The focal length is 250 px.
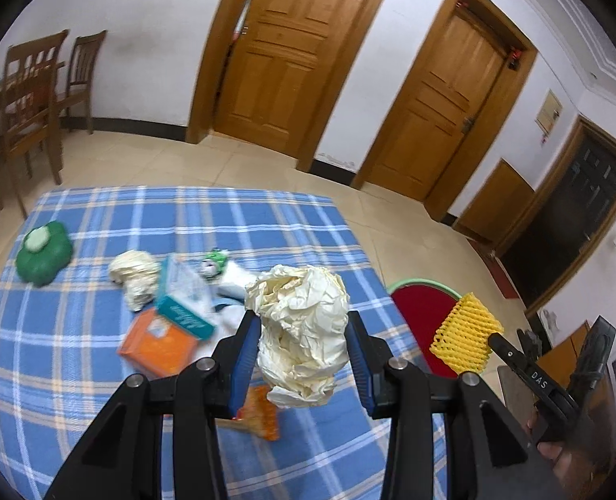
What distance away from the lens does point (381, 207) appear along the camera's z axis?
6.138ft

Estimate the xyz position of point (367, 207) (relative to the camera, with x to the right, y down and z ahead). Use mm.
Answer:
(443, -318, 1790)

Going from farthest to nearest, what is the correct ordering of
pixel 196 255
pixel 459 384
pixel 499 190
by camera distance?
pixel 499 190 > pixel 196 255 > pixel 459 384

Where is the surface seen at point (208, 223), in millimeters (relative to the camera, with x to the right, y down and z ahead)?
(-140, -38, 329)

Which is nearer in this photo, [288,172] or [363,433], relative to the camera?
[363,433]

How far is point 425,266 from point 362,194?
0.760m

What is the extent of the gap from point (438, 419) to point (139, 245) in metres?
0.431

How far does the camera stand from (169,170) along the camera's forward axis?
1.320 metres

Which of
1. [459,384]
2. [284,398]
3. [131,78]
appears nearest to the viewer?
[459,384]

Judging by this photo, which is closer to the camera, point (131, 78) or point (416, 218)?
point (131, 78)

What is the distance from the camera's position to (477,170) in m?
1.753

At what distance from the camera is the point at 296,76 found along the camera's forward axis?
152.6 centimetres

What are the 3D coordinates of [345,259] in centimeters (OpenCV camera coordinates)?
(5.7, 1.5, 37.3)

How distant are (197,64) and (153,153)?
2.275 feet

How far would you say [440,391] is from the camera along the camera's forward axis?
6.3cm

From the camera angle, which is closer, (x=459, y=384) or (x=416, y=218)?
(x=459, y=384)

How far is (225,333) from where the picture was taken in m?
0.189

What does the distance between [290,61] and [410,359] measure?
1.953 m

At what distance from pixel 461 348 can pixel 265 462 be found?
0.225 meters

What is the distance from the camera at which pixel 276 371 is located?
99mm

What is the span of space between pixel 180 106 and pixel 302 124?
95.1cm

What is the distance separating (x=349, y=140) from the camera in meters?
1.660

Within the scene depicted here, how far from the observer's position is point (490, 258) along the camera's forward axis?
2075 millimetres
